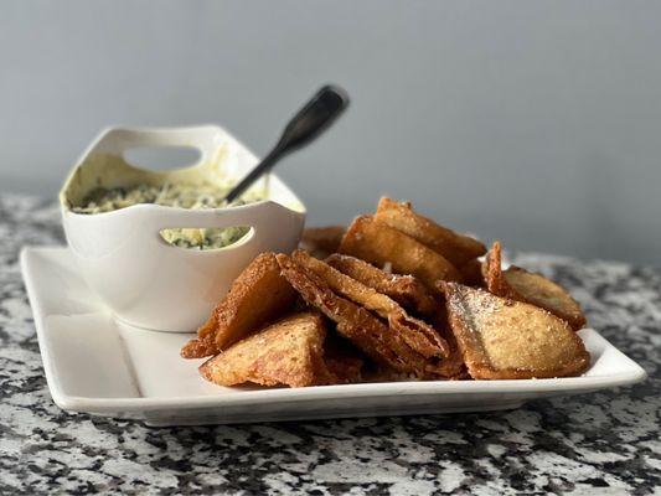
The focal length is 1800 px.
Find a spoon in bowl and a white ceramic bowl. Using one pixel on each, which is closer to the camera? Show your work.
Spoon in bowl: pixel (299, 133), depth ≈ 92.7 cm
White ceramic bowl: pixel (137, 230), depth ≈ 79.5 cm
Depths: 79.5 < 92.7
Closer: white ceramic bowl
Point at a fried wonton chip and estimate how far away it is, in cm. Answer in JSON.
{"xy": [354, 320], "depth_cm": 74.2}
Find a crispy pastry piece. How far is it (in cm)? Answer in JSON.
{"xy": [378, 306], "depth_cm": 74.5}
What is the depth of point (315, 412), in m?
0.73
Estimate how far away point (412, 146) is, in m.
1.25
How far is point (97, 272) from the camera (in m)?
0.82
